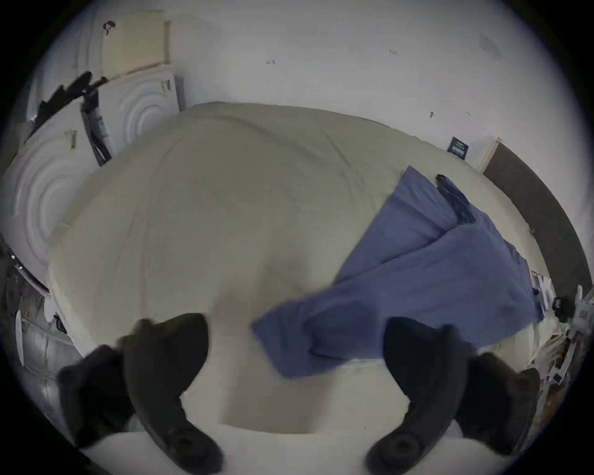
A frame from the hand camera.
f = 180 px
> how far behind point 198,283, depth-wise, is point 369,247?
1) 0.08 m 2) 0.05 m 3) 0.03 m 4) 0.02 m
2
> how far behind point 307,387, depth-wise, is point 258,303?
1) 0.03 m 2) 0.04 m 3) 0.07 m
2
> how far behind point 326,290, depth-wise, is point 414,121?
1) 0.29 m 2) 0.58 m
2
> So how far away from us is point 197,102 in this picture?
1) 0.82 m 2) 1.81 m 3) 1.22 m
1
